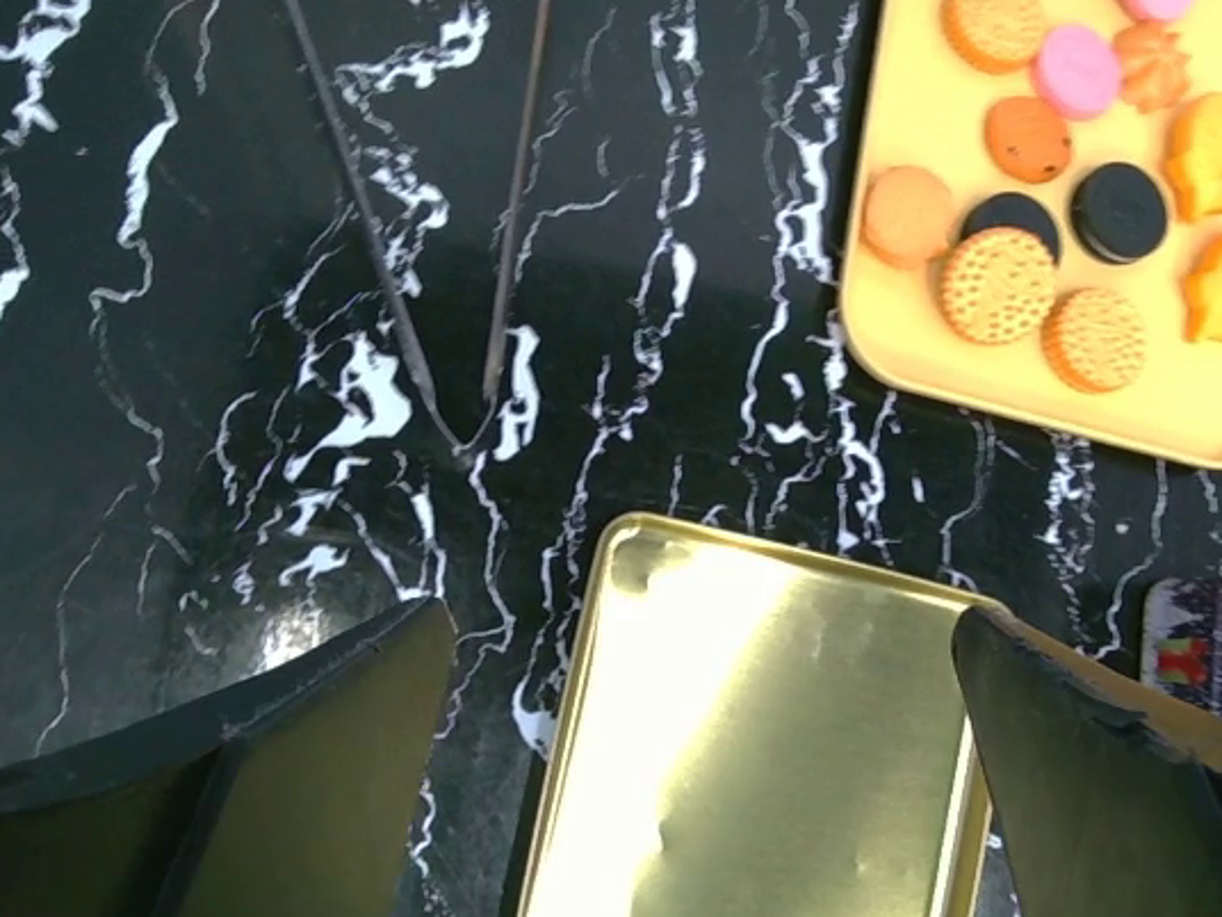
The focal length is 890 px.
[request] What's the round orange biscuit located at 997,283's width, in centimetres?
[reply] 4.9 centimetres.
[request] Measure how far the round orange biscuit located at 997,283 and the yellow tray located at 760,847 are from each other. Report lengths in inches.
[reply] 9.7 inches.
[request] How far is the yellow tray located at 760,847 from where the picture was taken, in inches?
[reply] 13.4 inches.
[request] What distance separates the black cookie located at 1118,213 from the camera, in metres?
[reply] 0.404 metres.
